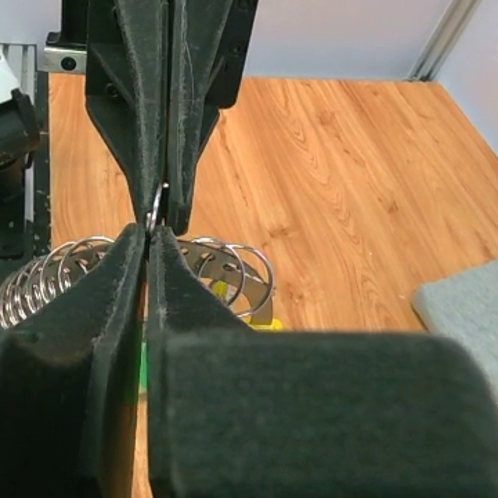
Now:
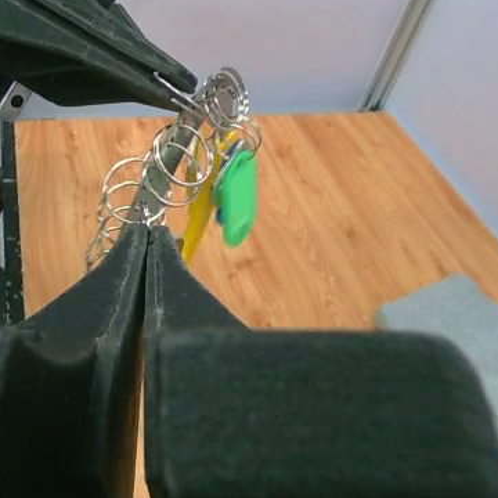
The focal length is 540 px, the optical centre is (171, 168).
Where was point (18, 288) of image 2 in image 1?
[46, 242]
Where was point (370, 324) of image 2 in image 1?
[406, 304]
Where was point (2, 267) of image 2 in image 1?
[30, 220]
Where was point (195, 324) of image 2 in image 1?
on the gripper
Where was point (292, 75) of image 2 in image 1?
[340, 38]
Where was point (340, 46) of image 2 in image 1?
[395, 9]
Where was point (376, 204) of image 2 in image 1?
[422, 179]
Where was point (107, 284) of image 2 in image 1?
on the gripper
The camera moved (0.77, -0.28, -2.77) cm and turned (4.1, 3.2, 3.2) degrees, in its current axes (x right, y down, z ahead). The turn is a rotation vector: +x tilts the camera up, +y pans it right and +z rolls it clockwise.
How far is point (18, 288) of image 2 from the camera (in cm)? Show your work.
In image 1: (46, 242)
Lens distortion: small
Corrected for the turn = (46, 242) rotated by (-4.1, -3.2, -3.2) degrees = (17, 291)
Shift in y = 291 − 288 = 3 px, too small to triangulate
Depth ≈ 63.0 cm
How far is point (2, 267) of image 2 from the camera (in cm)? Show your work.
In image 1: (30, 220)
Lens distortion: small
Corrected for the turn = (30, 220) rotated by (-4.1, -3.2, -3.2) degrees = (0, 269)
Shift in x = 0 − 2 = -2 px, too small to triangulate
Depth ≈ 64.8 cm
